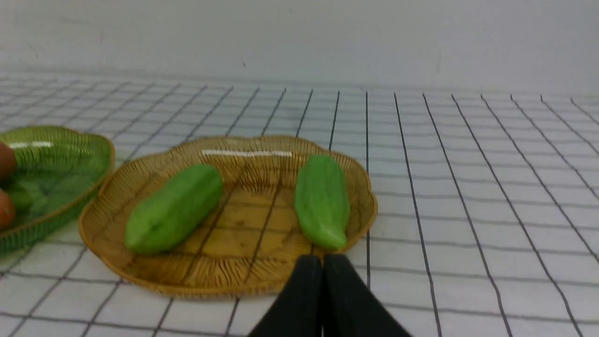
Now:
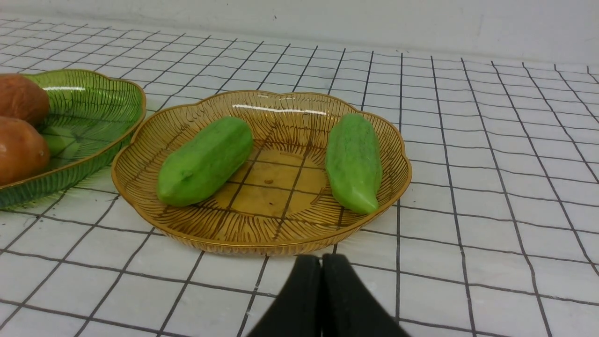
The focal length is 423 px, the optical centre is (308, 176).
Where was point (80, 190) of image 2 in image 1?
[47, 244]
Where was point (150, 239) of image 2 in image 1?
[119, 289]
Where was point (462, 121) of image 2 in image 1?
[426, 153]
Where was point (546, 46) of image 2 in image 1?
[500, 78]
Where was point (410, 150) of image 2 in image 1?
[376, 184]
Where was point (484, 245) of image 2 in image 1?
[451, 272]
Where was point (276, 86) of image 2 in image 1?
[245, 130]
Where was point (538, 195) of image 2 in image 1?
[501, 219]
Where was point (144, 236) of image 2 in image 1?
[112, 286]
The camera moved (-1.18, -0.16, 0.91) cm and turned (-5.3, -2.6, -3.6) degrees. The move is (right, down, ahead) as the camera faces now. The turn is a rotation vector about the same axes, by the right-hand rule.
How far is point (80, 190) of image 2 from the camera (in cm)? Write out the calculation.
Same point in image 1: (47, 244)
Lens distortion: small
With the camera's turn undone = (47, 244) rotated by (5.3, 2.6, 3.6) degrees = (72, 188)
Disparity in x = 72 - 80 = -8 px, too small to triangulate
Estimated depth ≈ 38.4 cm
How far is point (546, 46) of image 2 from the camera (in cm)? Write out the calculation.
Same point in image 1: (500, 78)
Lens distortion: small
With the camera's turn undone = (500, 78) rotated by (5.3, 2.6, 3.6) degrees = (536, 47)
Disparity in x = 536 - 546 = -10 px
Pixels from centre = 536 - 308 = 228 px
Depth = (focal length × move right - pixels from centre × move ahead) / disparity = (423 × (-1.18) - 228 × 0.91) / (-10) = (-499.14 - 207.48) / (-10) = -706.62 / (-10) = 70.7 cm
